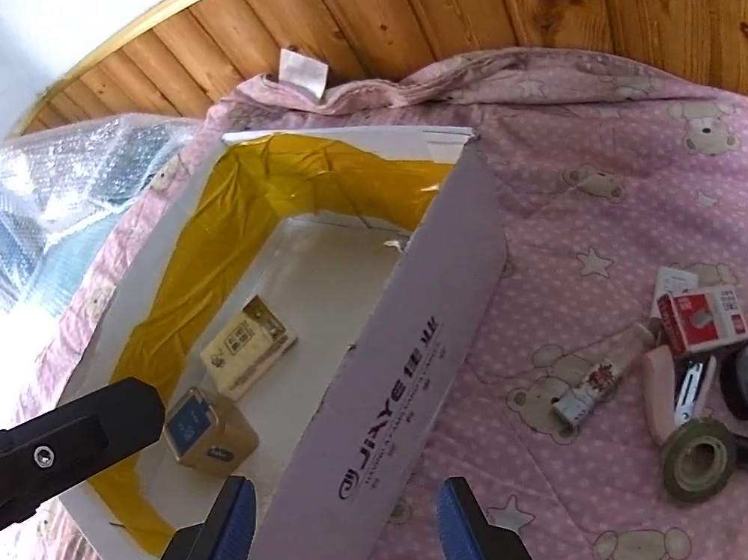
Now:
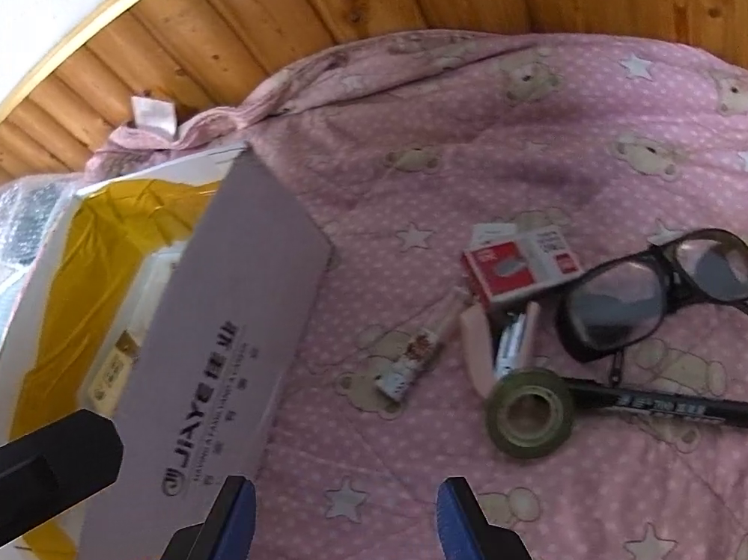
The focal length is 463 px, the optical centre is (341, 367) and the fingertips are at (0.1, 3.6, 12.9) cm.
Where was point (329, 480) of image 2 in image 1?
[494, 496]
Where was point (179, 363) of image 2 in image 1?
[386, 356]
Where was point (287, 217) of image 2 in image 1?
[491, 216]
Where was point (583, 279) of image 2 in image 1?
out of view
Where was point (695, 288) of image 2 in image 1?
out of view
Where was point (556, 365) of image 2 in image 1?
[721, 419]
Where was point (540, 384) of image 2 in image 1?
[715, 436]
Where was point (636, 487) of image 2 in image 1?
out of view
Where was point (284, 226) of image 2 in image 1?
[489, 225]
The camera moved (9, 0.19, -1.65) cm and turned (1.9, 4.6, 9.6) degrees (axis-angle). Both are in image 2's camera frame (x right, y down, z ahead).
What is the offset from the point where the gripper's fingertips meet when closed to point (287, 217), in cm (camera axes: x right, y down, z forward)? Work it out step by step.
Same point in image 1: (491, 216)
Lens distortion: too large to triangulate
Depth ~ 29.2 cm
Right of the camera ~ -3.6 cm
Down from the camera ~ -10.0 cm
Offset = (right, down, depth) - fingertips = (-3.6, -10.0, 29.2) - (0.1, 3.6, 12.9) = (-3.7, -13.6, 16.3) cm
Is that point where the fingertips would close? no
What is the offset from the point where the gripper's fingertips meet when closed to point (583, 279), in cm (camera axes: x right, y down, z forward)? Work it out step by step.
Same point in image 1: out of view, so can't triangulate
Depth ~ 23.5 cm
Right of the camera ~ 13.8 cm
Down from the camera ~ -5.1 cm
Offset = (right, down, depth) - fingertips = (13.8, -5.1, 23.5) - (0.1, 3.6, 12.9) = (13.7, -8.7, 10.6) cm
Is that point where the fingertips would close? no
